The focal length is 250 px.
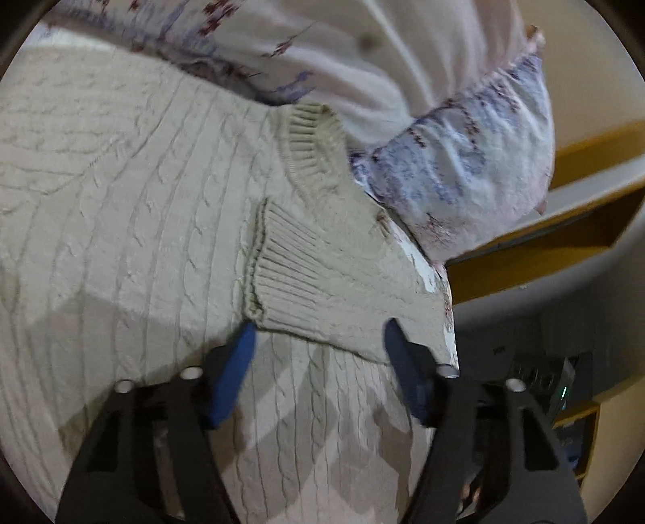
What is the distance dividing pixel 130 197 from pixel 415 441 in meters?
0.36

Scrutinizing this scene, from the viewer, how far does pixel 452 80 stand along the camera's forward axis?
18.3cm

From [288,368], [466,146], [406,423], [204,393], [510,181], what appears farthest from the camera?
[510,181]

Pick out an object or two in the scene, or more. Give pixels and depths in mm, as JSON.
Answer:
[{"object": "sleeve", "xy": [323, 282], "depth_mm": 182}, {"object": "sweater", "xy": [121, 202], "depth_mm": 80}]

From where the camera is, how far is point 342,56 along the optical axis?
139 mm

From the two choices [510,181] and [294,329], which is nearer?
[294,329]

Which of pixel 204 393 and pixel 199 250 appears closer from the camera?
pixel 204 393

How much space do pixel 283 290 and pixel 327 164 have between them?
0.400ft

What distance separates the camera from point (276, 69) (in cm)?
14.1

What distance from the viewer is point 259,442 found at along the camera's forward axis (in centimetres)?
9.8

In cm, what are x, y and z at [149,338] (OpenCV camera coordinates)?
(-6.8, 2.9, 7.8)

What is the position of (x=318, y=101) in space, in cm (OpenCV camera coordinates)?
(-0.2, -13.2, 17.0)

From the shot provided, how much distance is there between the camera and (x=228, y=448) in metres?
0.09

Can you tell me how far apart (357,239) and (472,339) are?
4.42m

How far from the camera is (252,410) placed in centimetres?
10.4

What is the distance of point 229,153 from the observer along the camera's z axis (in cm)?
13.7

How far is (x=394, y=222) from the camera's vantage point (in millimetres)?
403

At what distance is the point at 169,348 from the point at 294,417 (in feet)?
0.26
